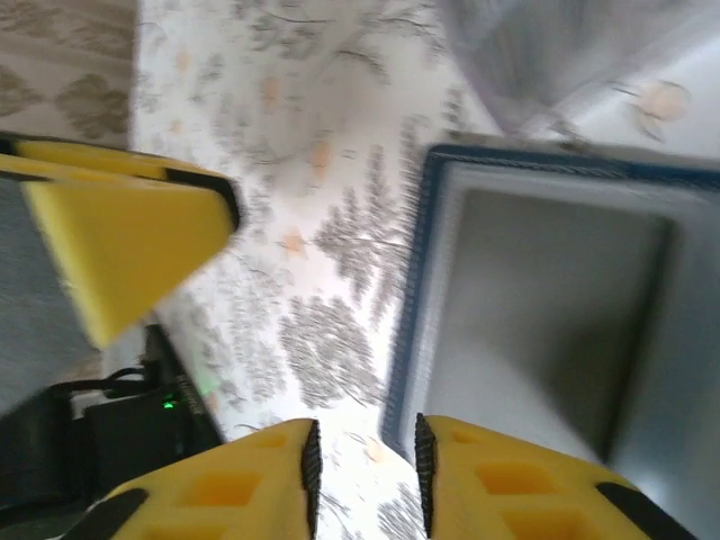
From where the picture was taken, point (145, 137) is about 39.4 centimetres away.
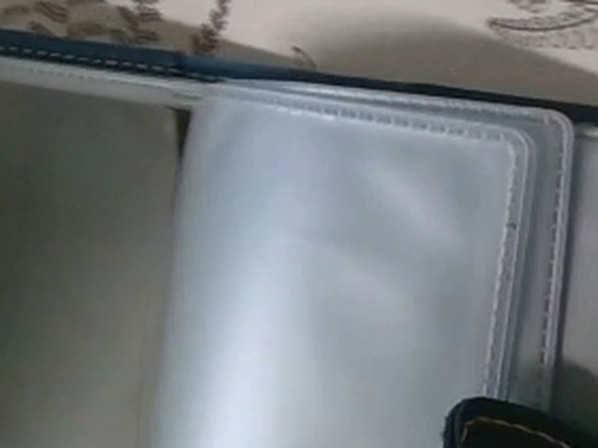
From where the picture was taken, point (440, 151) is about 10.0 centimetres away.
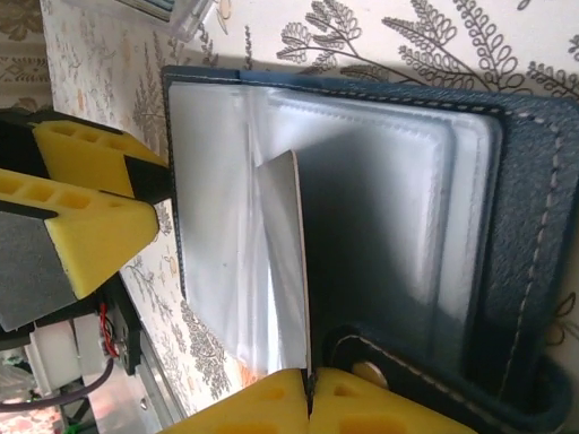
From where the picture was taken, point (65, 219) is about 15.1 centimetres away.
